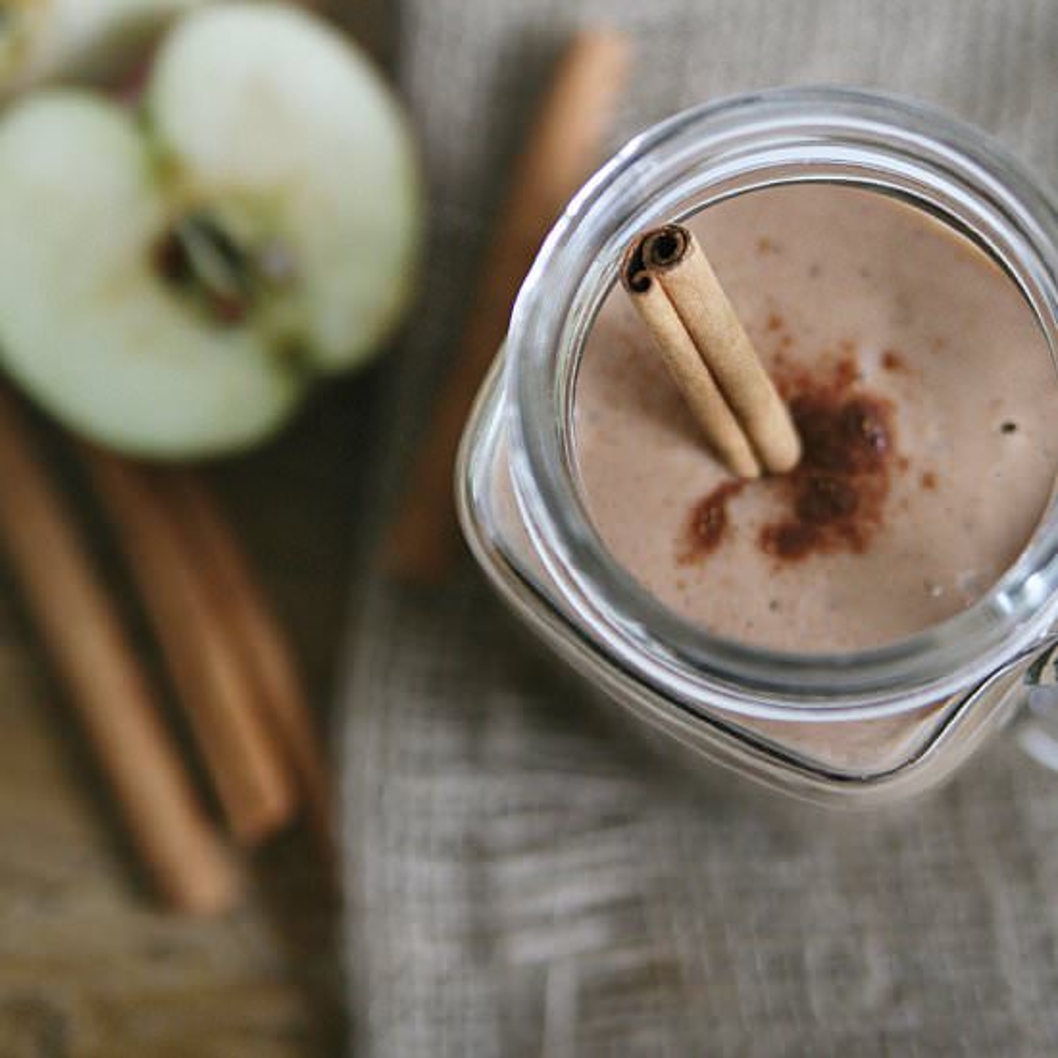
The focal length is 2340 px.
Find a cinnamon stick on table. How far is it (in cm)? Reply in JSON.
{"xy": [503, 277], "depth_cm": 37.4}
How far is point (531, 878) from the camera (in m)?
0.372
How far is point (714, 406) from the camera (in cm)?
28.9
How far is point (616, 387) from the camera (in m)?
0.303
